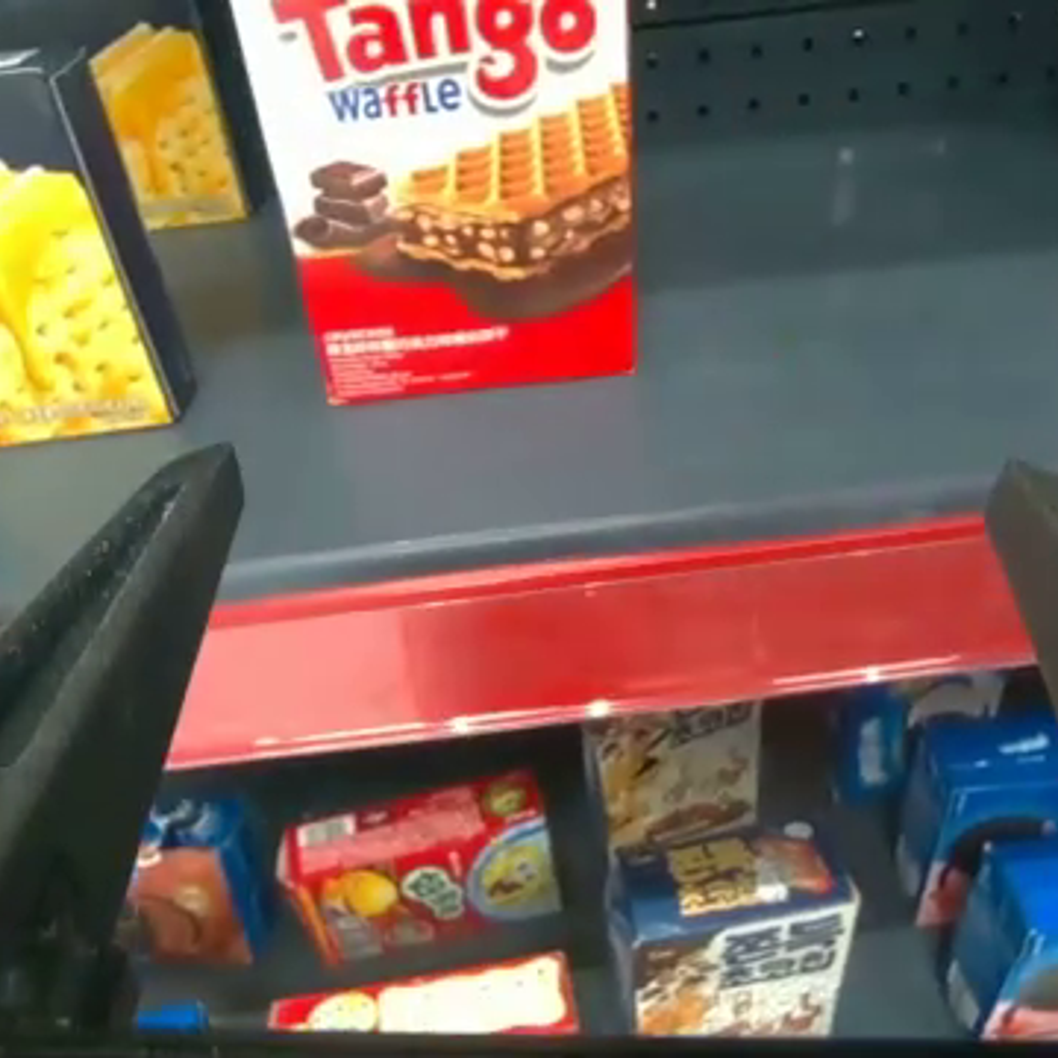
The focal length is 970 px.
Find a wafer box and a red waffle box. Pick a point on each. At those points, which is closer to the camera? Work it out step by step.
Wafer box: pixel (148, 69), depth ≈ 39.1 cm
Red waffle box: pixel (442, 104), depth ≈ 24.5 cm
Comparison: 24.5 < 39.1
Closer to the camera: red waffle box
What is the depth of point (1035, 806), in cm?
50.7
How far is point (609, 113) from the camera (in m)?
0.25
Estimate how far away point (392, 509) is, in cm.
25.8
